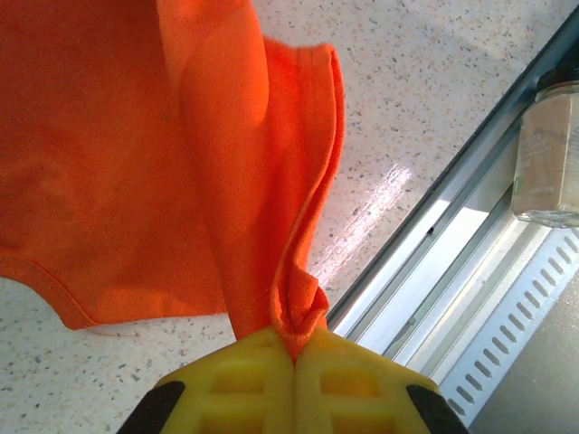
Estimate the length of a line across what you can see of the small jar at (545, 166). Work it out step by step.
Real span ≈ 11.0 cm
Edge pixels: (545, 73), (545, 225)
Span in the image = 225 − 73 = 152 px
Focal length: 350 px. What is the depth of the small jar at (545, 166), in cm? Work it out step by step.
Depth = focal length × real span / span in the image = 350 × 11.0 / 152 = 25.3 cm
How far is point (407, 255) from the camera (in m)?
0.246
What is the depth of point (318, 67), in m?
0.199
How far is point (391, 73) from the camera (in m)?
0.244
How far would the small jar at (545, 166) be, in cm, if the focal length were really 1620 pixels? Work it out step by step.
Depth = focal length × real span / span in the image = 1620 × 11.0 / 152 = 117.2 cm
